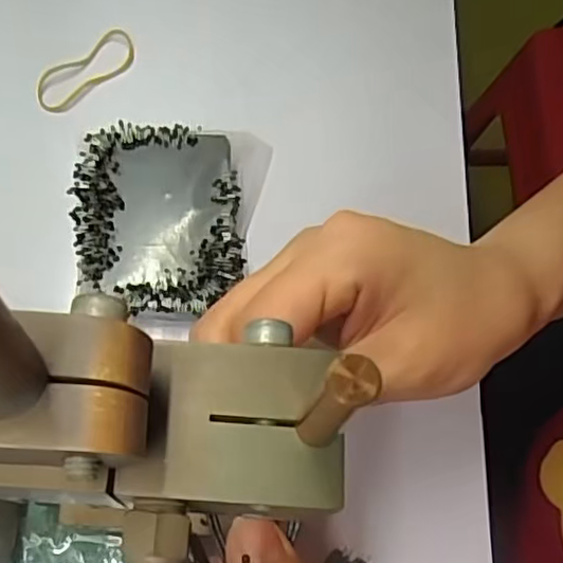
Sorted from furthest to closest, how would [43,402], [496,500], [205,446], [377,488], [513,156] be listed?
[513,156], [496,500], [377,488], [205,446], [43,402]

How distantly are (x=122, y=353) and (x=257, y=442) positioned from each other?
0.031 m

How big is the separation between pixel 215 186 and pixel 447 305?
127 mm

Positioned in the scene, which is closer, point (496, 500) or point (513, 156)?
point (496, 500)

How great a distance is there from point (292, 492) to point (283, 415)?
0.014 meters

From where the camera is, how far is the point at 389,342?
20.6 centimetres

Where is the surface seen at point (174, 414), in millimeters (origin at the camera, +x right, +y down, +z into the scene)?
(-20, 24, 117)

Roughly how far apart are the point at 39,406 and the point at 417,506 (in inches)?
8.38

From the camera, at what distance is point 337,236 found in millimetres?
202

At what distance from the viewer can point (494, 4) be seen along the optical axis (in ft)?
2.295

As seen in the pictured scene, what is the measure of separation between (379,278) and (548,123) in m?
0.857

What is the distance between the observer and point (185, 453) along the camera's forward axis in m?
0.114

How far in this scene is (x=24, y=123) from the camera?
0.364 m

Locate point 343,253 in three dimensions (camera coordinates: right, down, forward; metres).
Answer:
(0.017, -0.007, 0.199)

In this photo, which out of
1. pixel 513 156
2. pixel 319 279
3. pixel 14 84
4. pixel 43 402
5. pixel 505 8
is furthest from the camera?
pixel 513 156

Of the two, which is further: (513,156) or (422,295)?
(513,156)

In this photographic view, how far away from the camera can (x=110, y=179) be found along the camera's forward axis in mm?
292

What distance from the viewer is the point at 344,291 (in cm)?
19.7

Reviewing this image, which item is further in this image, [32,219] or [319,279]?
[32,219]

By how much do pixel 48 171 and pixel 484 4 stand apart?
19.36 inches

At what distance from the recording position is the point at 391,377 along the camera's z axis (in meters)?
0.204

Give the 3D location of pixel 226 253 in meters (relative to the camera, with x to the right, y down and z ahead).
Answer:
(-0.024, -0.011, 0.283)

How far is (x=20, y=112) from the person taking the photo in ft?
1.185
